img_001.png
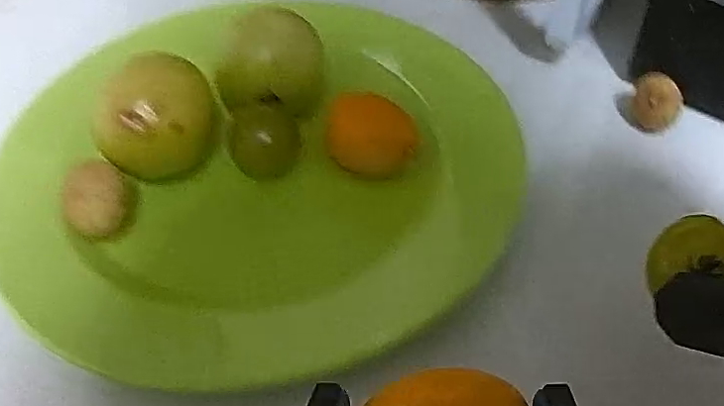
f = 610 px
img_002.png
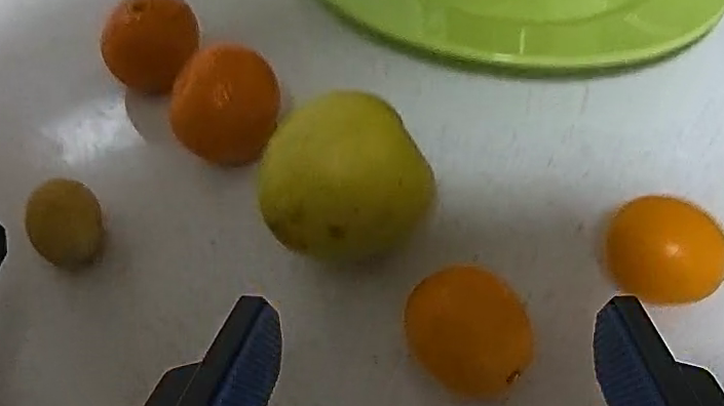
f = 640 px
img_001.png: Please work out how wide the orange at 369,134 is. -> approximately 1.5 inches
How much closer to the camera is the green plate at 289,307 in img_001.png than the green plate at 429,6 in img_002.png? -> 2.9 inches
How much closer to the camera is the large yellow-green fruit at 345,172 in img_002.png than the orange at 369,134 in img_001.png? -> 2.3 inches
